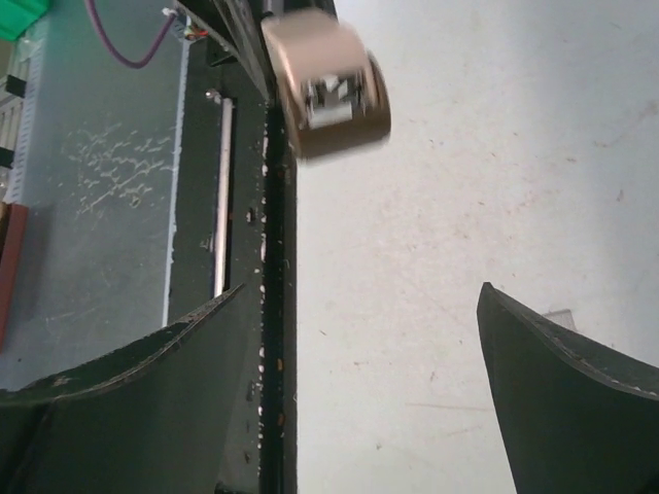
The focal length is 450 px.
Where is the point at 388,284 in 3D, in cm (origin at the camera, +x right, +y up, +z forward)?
(4.5, -2.8, 32.8)

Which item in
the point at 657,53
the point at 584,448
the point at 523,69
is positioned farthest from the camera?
the point at 523,69

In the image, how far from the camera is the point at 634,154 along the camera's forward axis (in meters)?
0.251

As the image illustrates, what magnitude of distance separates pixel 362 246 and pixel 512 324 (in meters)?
0.237

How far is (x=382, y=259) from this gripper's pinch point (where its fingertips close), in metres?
0.188

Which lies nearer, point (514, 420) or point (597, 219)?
point (514, 420)

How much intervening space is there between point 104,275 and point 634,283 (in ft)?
1.695

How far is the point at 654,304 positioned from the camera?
9.14 inches

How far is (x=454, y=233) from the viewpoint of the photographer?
0.306 metres

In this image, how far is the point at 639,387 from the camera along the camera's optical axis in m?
0.065

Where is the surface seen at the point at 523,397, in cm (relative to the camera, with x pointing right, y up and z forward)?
(4.7, -3.6, 10.3)

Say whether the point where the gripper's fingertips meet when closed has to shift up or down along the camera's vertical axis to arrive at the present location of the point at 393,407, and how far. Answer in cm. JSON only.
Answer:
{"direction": "down", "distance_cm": 9.5}

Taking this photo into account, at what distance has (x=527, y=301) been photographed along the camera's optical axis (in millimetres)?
270

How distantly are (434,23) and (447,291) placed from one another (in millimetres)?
216

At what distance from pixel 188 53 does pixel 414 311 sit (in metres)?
0.404

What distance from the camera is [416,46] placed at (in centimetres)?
35.4

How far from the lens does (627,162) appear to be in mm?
253

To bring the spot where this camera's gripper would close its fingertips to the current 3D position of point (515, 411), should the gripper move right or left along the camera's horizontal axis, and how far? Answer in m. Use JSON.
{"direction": "right", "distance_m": 0.035}

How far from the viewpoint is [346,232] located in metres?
0.358

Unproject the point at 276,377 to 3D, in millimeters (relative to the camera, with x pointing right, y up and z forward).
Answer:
(-43, -109, 377)

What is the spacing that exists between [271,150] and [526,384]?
0.362 metres

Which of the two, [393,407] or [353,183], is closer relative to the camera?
[393,407]

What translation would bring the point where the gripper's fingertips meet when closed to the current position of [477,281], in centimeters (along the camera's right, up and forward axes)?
(8.8, -0.6, 14.2)

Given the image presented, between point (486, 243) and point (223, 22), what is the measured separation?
0.671 feet

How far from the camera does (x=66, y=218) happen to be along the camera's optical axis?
59.9 cm

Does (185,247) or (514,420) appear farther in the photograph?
(185,247)

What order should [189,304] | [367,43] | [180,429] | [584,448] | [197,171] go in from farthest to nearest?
1. [197,171]
2. [189,304]
3. [367,43]
4. [180,429]
5. [584,448]
